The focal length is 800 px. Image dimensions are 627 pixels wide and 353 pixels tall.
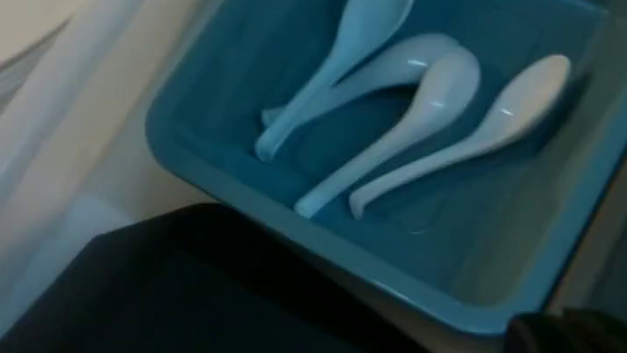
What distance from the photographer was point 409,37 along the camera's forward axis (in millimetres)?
539

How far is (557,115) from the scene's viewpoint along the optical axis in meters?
0.528

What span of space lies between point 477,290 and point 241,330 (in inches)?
5.54

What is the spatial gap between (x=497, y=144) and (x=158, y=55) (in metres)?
0.224

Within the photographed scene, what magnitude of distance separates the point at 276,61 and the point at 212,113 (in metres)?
0.069

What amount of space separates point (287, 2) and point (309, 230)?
162mm

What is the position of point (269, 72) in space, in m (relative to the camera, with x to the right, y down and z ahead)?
(-0.029, -0.068, 0.520)

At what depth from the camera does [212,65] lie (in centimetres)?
46.0

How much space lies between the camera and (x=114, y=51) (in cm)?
43.9

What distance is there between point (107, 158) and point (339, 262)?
196 millimetres

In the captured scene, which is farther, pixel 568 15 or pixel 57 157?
pixel 568 15

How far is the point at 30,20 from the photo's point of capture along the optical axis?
0.528m

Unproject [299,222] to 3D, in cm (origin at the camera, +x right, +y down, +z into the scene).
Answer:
(-0.7, 2.4, 42.4)

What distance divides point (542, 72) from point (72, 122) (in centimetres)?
29.1

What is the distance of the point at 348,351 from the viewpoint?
0.469 meters

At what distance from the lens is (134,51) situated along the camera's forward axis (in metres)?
0.467

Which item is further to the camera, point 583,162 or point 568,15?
point 568,15

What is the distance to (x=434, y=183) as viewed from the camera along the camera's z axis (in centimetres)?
52.2

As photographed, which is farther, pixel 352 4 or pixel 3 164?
pixel 352 4

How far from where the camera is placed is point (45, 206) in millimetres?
475

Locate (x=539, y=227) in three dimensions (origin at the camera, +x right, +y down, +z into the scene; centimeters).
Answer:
(12.1, 2.7, 43.8)
